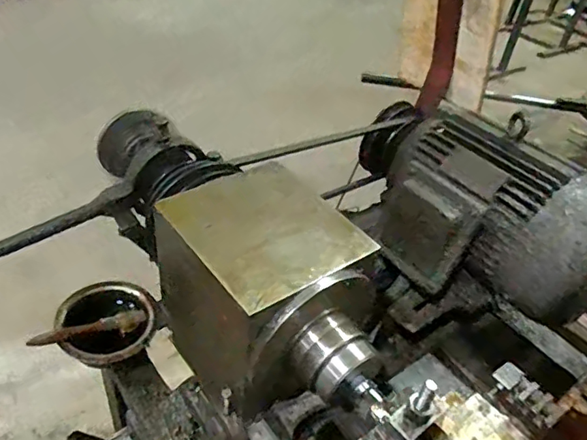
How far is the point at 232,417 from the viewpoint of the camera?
52.8 centimetres

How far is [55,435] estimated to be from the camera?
1354 millimetres

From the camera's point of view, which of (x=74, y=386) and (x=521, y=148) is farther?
(x=74, y=386)

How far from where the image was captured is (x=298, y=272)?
1.523 ft

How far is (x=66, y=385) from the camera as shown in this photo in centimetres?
143.3

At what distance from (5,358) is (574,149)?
1.72 meters

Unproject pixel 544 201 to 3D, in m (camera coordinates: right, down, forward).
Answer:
(0.302, -0.022, 0.639)

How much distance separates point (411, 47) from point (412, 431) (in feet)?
2.56

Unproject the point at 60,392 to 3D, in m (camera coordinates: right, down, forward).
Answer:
(-0.648, 0.478, 1.424)

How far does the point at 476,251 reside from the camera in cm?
69.0

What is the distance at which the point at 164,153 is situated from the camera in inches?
25.04

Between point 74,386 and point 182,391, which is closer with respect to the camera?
point 182,391

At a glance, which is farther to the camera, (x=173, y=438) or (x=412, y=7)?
(x=412, y=7)

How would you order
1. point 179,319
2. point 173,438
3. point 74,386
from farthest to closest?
point 74,386 > point 173,438 > point 179,319

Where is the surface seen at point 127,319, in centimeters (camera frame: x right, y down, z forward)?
(-23.1, 13.9, 71.7)

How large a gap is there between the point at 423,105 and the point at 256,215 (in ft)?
2.04

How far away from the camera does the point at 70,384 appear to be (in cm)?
143.5

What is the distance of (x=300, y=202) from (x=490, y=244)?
27.4 cm

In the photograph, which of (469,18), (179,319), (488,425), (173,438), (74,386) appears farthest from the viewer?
(74,386)

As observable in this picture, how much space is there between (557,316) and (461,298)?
0.13 metres

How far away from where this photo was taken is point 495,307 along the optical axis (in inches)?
34.78

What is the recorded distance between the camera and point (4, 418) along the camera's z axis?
137.8 cm

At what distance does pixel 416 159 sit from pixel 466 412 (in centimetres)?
32.9
